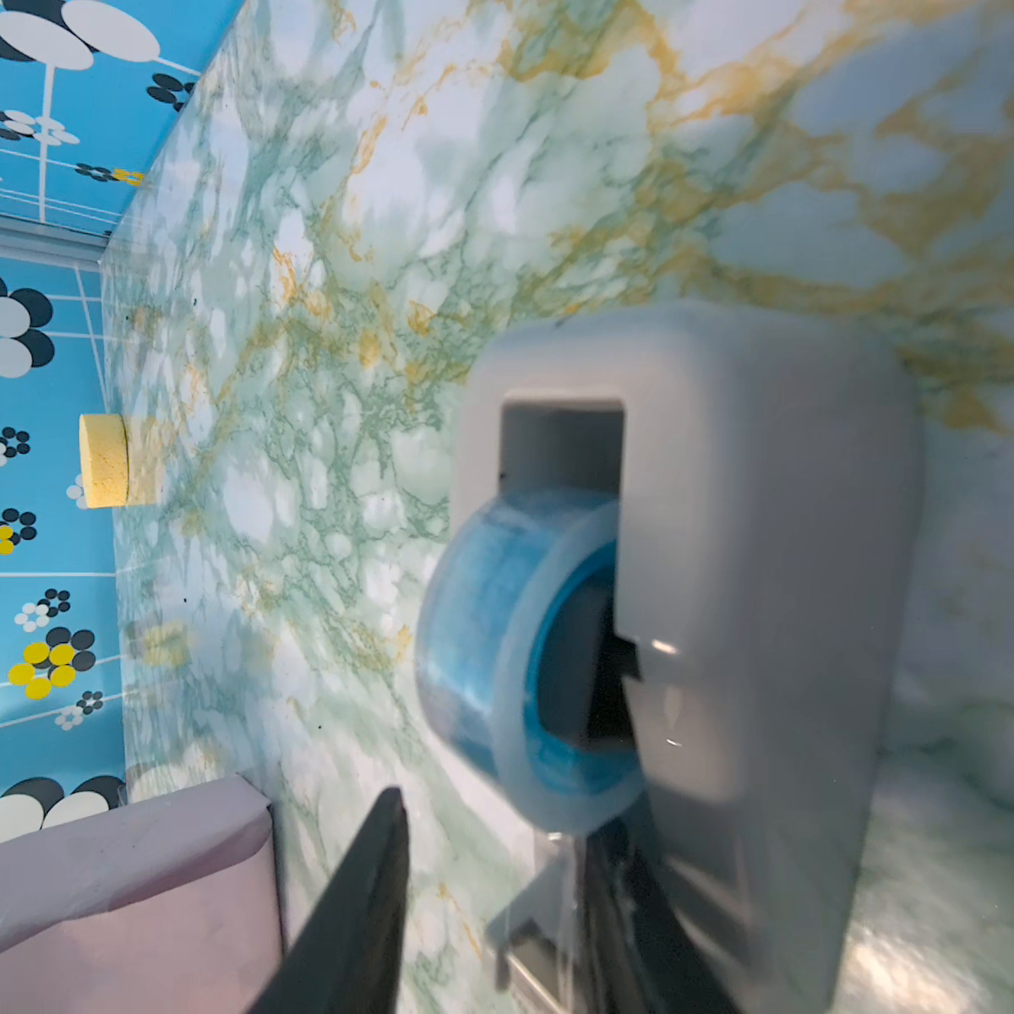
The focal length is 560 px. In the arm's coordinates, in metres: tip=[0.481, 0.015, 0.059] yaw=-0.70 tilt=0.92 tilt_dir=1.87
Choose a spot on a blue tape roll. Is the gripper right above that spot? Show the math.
Blue tape roll: pixel (509, 649)
Spot straight below the gripper: (643, 729)
Error right in the image ≈ 0.021 m, after correcting for the viewing angle (in raw pixels, the point is left of the landing spot)
Error up in the image ≈ 0.034 m
Image right, in the arm's axes = (cos(yaw), sin(yaw)) = (cos(-0.70), sin(-0.70)) = (0.765, -0.644)
Image up, in the arm's axes = (-sin(yaw), cos(yaw)) = (0.644, 0.765)
Move = error right × image right + error up × image up = 0.021 × (0.765, -0.644) + 0.034 × (0.644, 0.765) = (0.038, 0.012) m
Target = tip + move = (0.481, 0.015) + (0.038, 0.012) = (0.519, 0.027) m
Distance to move = √(0.038² + 0.012²) = 0.040 m
Lined up (within 0.02 m)? 0.040 ≥ 0.02, so no
